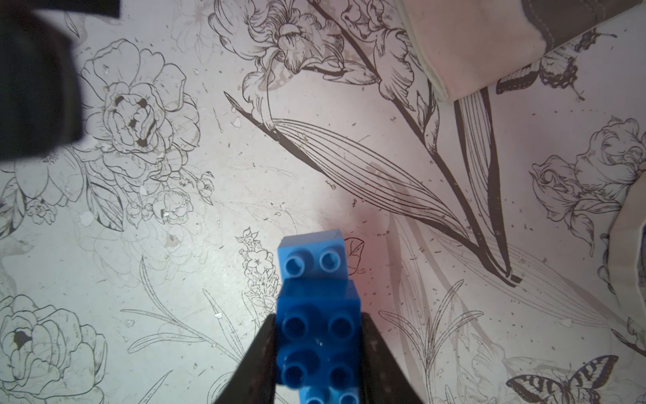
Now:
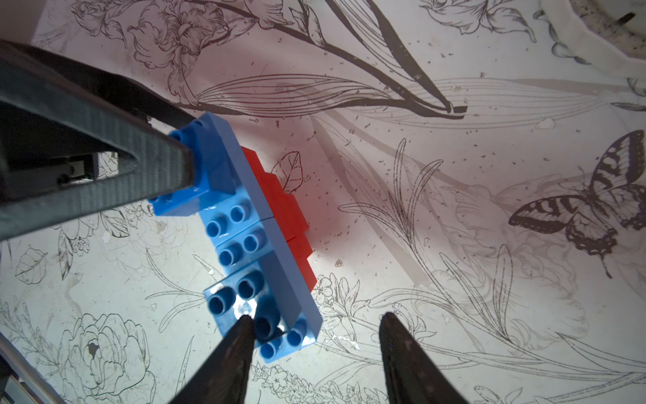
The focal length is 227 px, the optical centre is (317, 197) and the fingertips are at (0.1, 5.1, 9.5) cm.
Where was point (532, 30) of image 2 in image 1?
[594, 246]
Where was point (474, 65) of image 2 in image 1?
[542, 249]
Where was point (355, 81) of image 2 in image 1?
[445, 206]
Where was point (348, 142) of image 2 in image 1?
[414, 258]
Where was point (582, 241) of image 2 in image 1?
out of view
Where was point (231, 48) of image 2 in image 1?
[337, 93]
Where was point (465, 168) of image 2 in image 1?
[496, 327]
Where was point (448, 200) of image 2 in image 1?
[472, 346]
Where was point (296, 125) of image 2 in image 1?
[373, 215]
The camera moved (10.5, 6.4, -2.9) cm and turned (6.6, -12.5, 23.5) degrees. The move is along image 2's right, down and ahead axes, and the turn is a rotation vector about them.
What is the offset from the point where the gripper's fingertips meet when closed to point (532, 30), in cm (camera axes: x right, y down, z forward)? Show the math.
Match in image 1: (594, 246)
Lens distortion: small
Without the rotation = (594, 246) rotated by (-6.6, 12.5, -23.5) degrees = (767, 122)
Parallax in x = 767 − 532 = 235 px
Pixels from centre = 767 − 317 = 450 px
Depth = (focal length × move right − pixels from centre × move ahead) ÷ parallax = (227 × 10.5 − 450 × (-2.9)) ÷ 235 = (2383.5 − (-1305)) ÷ 235 = 3688.5 ÷ 235 = 15.7 cm
Right of the camera ≈ 14.9 cm
Down from the camera ≈ -10.8 cm
From the fingertips = (right, down, depth) − fingertips = (14.9, -10.8, 15.7) − (0.1, 5.1, 9.5) = (14.8, -15.9, 6.2) cm
Between the fingers? no
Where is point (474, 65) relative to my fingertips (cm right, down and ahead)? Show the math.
Match in image 1: (542, 249)
Lens distortion: small
Without the rotation = (542, 249) rotated by (-6.6, 12.5, -23.5) degrees = (683, 158)
Parallax in x = 683 − 474 = 209 px
Pixels from centre = 683 − 317 = 366 px
Depth = (focal length × move right − pixels from centre × move ahead) ÷ parallax = (227 × 10.5 − 366 × (-2.9)) ÷ 209 = (2383.5 − (-1061.4)) ÷ 209 = 3444.9 ÷ 209 = 16.5 cm
Right of the camera ≈ 11.4 cm
Down from the camera ≈ -9.0 cm
From the fingertips = (right, down, depth) − fingertips = (11.4, -9.0, 16.5) − (0.1, 5.1, 9.5) = (11.3, -14.1, 7.0) cm
Between the fingers? no
